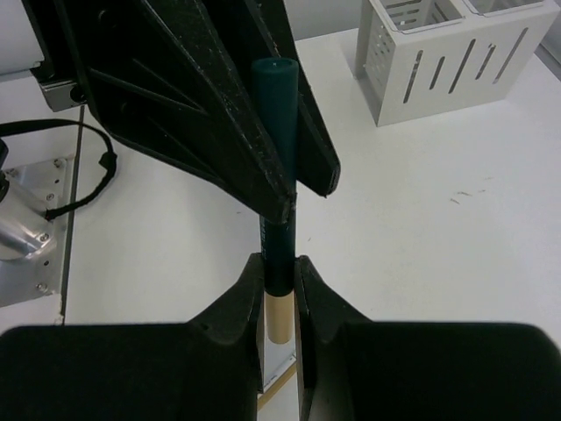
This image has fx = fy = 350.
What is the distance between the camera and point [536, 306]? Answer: 34.4 cm.
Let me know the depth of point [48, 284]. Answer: Close to 38.6 cm.
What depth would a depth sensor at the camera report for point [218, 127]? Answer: Roughly 9.8 cm.
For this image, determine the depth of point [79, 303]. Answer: Close to 38.1 cm.
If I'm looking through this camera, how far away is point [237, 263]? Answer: I'd say 39.0 cm.
